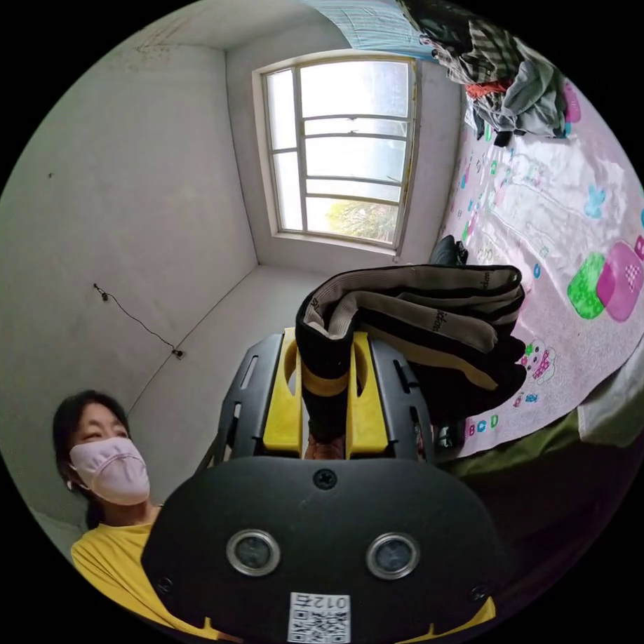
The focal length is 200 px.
Prompt: Find the depth of point <423, 417>. I need it in centimeters. Just the number.
Response: 7

Prompt: Point <273, 416> or point <290, 462>, farther from camera?
Response: point <273, 416>

Prompt: How far back from the lens is point <290, 452>? I need it in centimeters. Just the number.
Response: 6

Prompt: Guess how far point <252, 389> is from the lens. I need it in centimeters. Just the number.
Response: 8

Prompt: How far do you reckon point <399, 414> is from point <423, 417>? I need it in centimeters. Just the number.
Response: 1

Prompt: Please tell me the depth of point <399, 414> as seen from the camera. I need it in centimeters. Just the number.
Response: 7

